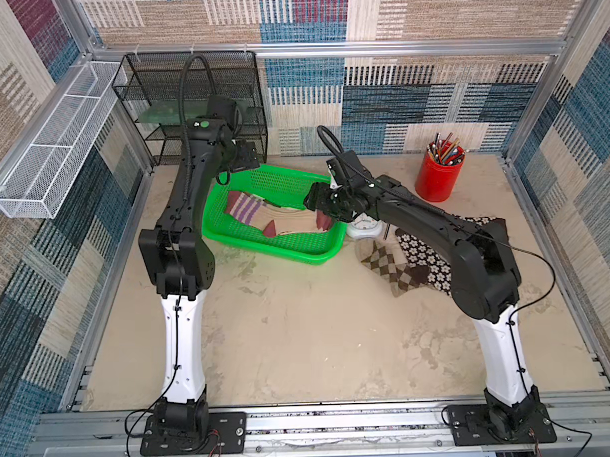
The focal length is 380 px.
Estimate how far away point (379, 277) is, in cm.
94.7
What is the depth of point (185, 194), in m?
0.610
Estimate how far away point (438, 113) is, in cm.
115.8
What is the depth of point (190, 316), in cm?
62.6
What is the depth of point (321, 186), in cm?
85.6
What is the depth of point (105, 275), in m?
1.019
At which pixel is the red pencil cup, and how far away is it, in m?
(438, 174), 1.036 m
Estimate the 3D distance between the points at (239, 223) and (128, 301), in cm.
33.6
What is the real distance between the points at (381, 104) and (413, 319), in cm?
61.1
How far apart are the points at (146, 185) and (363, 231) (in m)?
0.721
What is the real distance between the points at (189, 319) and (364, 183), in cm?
40.6
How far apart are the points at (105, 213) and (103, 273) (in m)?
0.161
